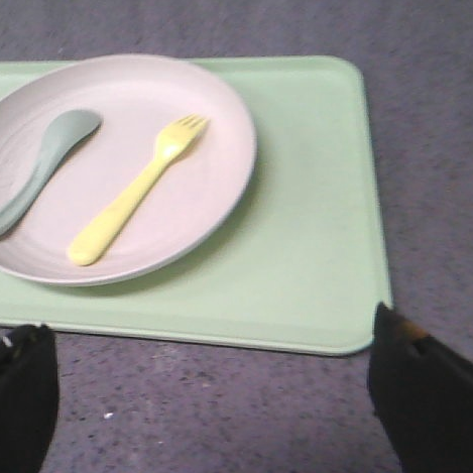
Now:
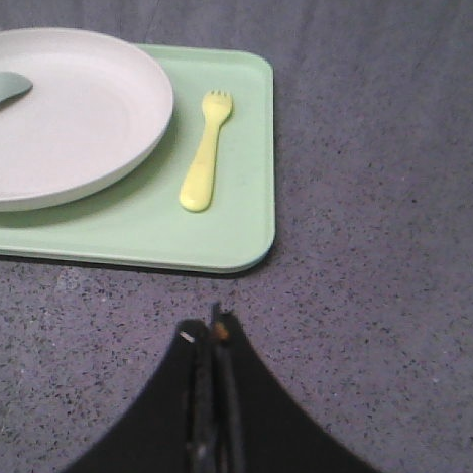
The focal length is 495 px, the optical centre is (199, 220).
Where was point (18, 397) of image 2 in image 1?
out of view
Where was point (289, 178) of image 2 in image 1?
[396, 215]
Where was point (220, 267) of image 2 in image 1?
[329, 349]
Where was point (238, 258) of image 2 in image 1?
[349, 331]
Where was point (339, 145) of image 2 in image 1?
[450, 167]
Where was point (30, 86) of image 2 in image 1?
[100, 122]
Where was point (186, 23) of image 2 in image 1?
[255, 20]
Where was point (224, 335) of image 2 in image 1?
on the gripper
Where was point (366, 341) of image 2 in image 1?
out of view
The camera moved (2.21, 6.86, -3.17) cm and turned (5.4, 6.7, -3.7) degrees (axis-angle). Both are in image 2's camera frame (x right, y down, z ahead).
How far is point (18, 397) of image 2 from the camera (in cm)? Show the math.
In image 1: out of view, so can't triangulate
Depth by eye ≈ 25.5 cm
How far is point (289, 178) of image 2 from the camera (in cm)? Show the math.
In image 1: (396, 215)
Lens distortion: small
Without the rotation = (396, 215) rotated by (-5.4, -6.7, 3.7) degrees = (331, 272)
Shift in y = 272 − 178 = 94 px
Pixels from centre = 272 − 220 = 52 px
Depth = (focal length × move down − pixels from centre × move ahead) / shift = (495 × 6.86 − 52 × (-3.17)) / 94 = (3395.7 − (-164.84)) / 94 = 3560.54 / 94 = 37.9 cm
